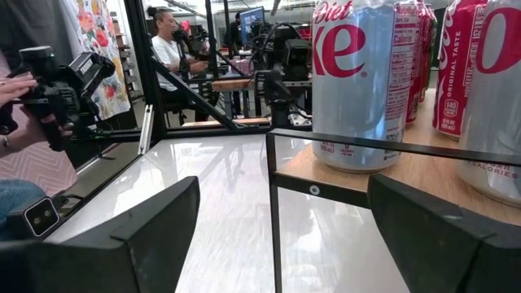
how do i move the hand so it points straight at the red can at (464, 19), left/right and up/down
0.149 m right and 0.078 m up, roughly.

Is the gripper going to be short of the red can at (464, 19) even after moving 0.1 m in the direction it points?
yes

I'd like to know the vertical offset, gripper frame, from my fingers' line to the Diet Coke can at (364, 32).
Should be 0.065 m up.

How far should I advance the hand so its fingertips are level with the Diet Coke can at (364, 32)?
Something like 0.068 m.

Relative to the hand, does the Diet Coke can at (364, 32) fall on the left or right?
Should be right.

